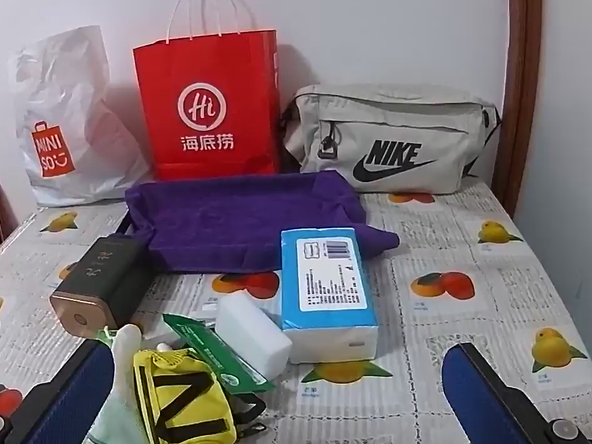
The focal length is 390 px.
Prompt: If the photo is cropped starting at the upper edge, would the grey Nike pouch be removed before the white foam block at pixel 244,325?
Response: Yes

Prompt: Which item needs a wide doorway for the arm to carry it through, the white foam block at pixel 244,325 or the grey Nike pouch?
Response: The grey Nike pouch

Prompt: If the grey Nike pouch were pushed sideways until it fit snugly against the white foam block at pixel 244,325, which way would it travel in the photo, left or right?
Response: Left

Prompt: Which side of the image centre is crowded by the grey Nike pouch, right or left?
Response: Right

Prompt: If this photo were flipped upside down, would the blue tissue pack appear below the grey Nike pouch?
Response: No

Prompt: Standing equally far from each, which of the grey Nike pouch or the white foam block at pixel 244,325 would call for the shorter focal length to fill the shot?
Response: The grey Nike pouch

